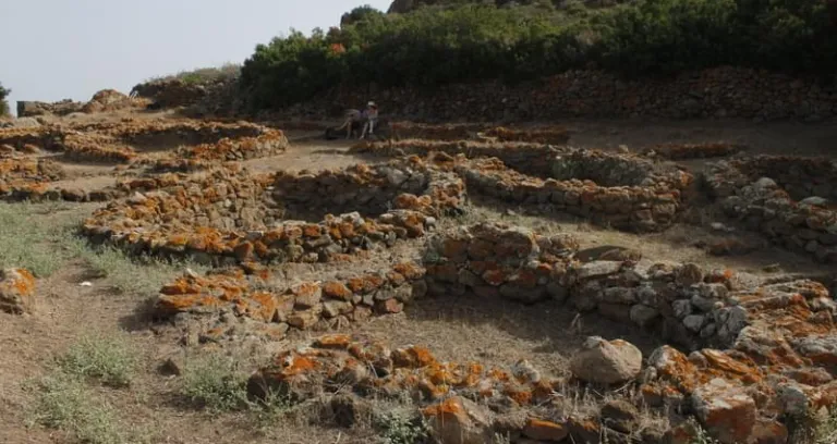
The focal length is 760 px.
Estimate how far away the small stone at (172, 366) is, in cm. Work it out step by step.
Edges: (158, 366), (184, 366)
Physical size ≈ 17.6 cm
Size in pixels = 184 − 158 = 26 px
Distance from the camera = focal length × physical size / size in pixels = 760 × 17.6 / 26 = 514.5 cm
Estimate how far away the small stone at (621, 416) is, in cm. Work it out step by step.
Edges: (601, 416), (638, 416)
Physical size ≈ 19.4 cm
Size in pixels = 638 − 601 = 37 px
Distance from the camera = focal length × physical size / size in pixels = 760 × 19.4 / 37 = 398.5 cm
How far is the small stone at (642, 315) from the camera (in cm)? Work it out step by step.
Edges: (629, 315), (659, 315)
Physical size ≈ 26.0 cm
Size in pixels = 659 − 629 = 30 px
Distance from the camera = focal length × physical size / size in pixels = 760 × 26.0 / 30 = 658.7 cm
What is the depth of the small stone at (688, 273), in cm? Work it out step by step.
Edges: (676, 275), (703, 275)
Physical size ≈ 23.2 cm
Size in pixels = 703 − 676 = 27 px
Distance from the camera = focal length × physical size / size in pixels = 760 × 23.2 / 27 = 653.0 cm
